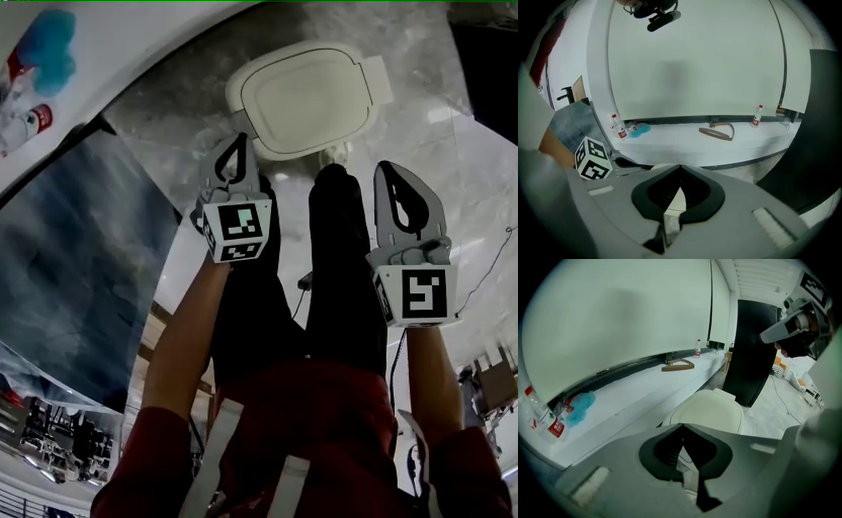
Is the lid @ (x=713, y=411) or is the spot at (x=668, y=378) the farther one from the camera?
the spot at (x=668, y=378)

Which object, the spot at (x=734, y=422) or the spot at (x=624, y=337), has more distance to the camera?
the spot at (x=624, y=337)

Does the spot at (x=636, y=375) sit beyond the 20 centimetres mark from the camera? Yes or no?
yes

